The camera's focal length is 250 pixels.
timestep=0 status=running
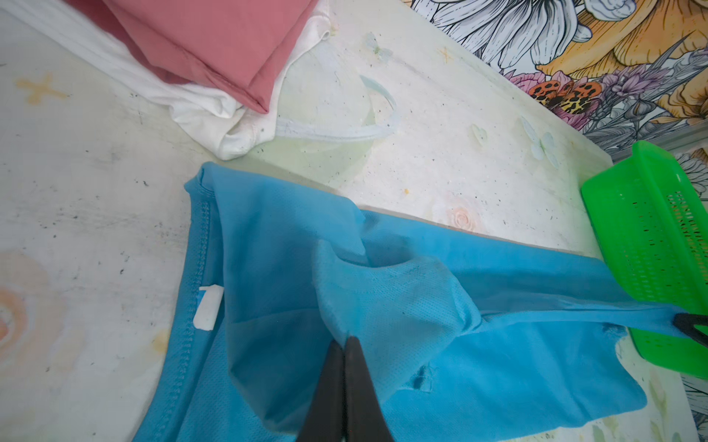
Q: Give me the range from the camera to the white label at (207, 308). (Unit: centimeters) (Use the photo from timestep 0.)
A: 16cm
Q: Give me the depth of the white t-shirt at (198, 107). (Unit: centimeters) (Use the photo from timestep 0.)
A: 18cm
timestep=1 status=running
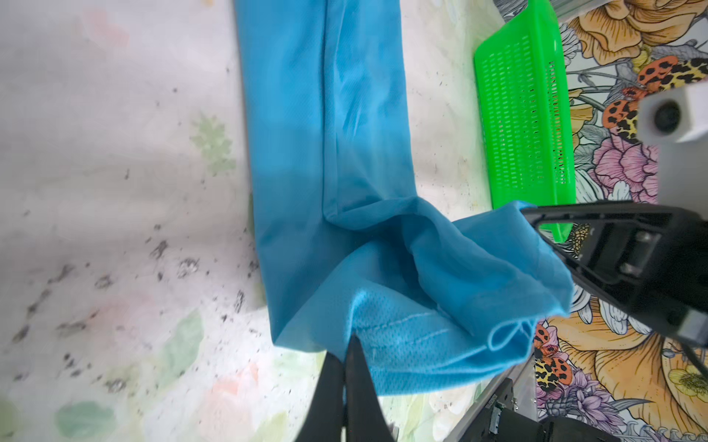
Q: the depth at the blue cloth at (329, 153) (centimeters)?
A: 20cm
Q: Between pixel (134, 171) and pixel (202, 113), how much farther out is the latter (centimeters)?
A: 2cm
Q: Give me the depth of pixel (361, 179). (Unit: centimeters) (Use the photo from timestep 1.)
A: 21cm
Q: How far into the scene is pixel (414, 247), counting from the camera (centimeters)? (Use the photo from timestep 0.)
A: 25cm
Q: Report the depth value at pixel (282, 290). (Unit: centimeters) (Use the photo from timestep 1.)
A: 17cm
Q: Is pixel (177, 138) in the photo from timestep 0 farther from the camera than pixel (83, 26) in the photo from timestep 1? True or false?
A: true
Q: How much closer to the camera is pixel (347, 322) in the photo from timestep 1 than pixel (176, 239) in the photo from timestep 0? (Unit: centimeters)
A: 8cm
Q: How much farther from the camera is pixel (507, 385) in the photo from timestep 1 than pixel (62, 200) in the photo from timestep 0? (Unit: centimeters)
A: 30cm
